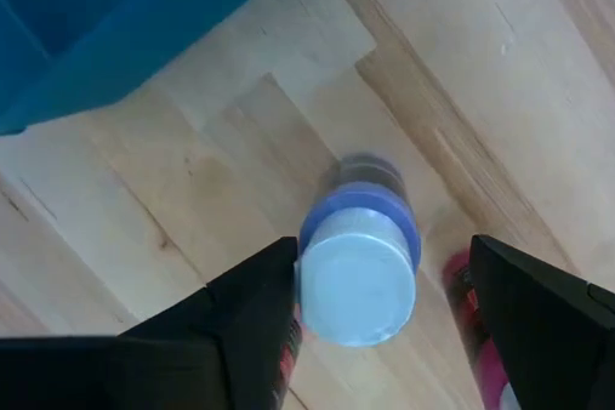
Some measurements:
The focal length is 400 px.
How far is the purple bottle at pixel (360, 265) laterally from where the fingertips are in cm?
About 1 centimeter left, I think.
